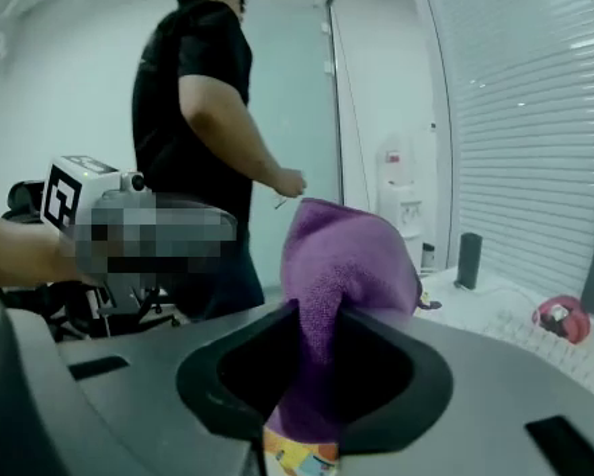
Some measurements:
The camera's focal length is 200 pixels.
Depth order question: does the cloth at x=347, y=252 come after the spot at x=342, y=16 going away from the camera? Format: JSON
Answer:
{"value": false}
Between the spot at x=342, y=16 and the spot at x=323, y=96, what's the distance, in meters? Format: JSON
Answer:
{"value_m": 1.057}
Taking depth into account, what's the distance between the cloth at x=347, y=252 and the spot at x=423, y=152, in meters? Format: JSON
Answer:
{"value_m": 2.041}
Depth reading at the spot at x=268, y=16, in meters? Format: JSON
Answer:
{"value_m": 0.948}
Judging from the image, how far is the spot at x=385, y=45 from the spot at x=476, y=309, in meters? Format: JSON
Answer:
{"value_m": 2.306}
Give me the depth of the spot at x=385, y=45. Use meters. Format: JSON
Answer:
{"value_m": 1.310}
